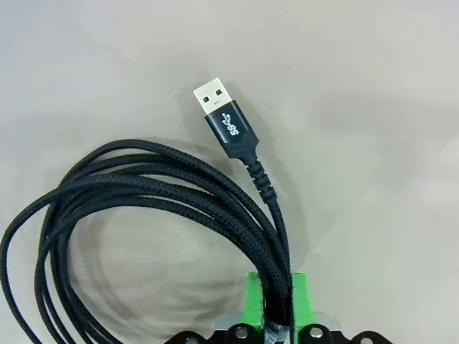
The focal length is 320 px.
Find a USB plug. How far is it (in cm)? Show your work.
Pixel: (232, 129)
Endpoints: (213, 132), (243, 115)
Size in the image = √((243 - 213)² + (132 - 115)²) = 34 px
Actual size ≈ 1.4 cm
Depth = focal length · actual size / size in the image = 320 · 1.4 / 34 = 13.2 cm
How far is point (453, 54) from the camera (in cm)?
13.5
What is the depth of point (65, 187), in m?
0.126
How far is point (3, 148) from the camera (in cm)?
13.8
